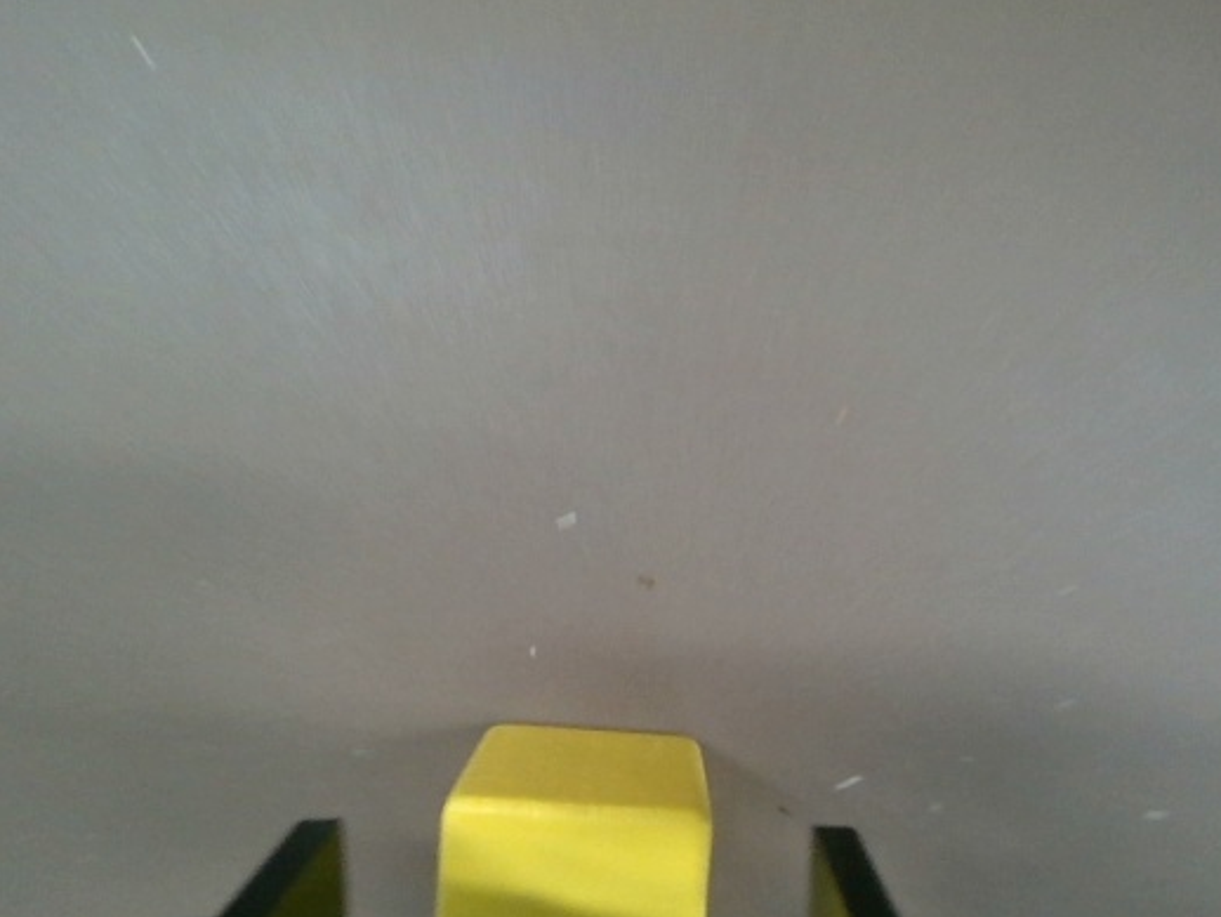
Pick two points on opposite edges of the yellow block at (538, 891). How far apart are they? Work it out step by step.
True size: about 4.8 cm
Opposite edges: (437, 885), (707, 902)
Apparent size = sqrt((707 - 437)^2 + (902 - 885)^2) = 271 px
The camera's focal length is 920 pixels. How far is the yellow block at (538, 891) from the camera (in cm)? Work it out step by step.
Distance from the camera = focal length * true size / apparent size = 920 * 4.8 / 271 = 16.3 cm
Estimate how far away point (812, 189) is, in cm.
19.9
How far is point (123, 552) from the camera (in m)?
0.207
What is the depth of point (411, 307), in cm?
20.2
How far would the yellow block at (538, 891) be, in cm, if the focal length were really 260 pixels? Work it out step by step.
Distance from the camera = focal length * true size / apparent size = 260 * 4.8 / 271 = 4.6 cm
